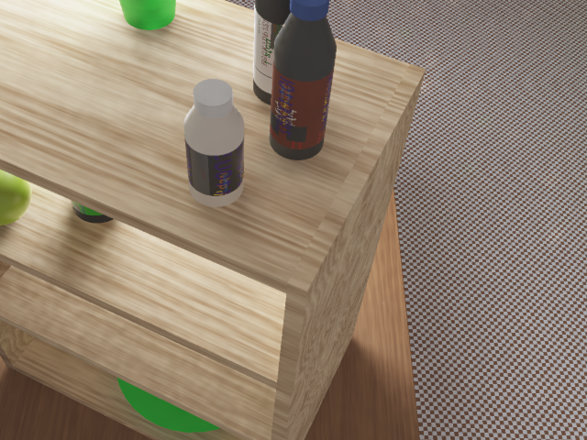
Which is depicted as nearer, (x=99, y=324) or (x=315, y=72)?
(x=315, y=72)

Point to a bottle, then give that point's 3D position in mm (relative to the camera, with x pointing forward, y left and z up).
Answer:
(302,81), at (574, -7, 113)

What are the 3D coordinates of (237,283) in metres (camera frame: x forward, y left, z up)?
(0.790, 0.063, -0.071)

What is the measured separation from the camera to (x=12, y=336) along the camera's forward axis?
1085mm

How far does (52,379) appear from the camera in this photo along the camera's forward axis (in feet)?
3.65

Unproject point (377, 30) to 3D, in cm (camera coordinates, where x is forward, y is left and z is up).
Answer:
(280.6, -33.2, 75.0)

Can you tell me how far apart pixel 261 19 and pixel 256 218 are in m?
0.17

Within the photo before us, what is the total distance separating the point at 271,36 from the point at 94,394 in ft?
2.31

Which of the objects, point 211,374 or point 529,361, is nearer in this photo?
point 211,374

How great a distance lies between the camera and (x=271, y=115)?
629 millimetres

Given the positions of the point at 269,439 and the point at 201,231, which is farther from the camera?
the point at 269,439

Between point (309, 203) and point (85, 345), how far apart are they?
1.540 feet

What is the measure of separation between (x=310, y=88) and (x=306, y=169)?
0.09 m

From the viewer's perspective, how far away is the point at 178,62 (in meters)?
0.72

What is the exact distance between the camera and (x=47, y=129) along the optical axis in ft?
2.14

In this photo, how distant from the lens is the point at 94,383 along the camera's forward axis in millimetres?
1111

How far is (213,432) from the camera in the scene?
1.08m

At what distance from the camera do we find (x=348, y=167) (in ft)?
2.13
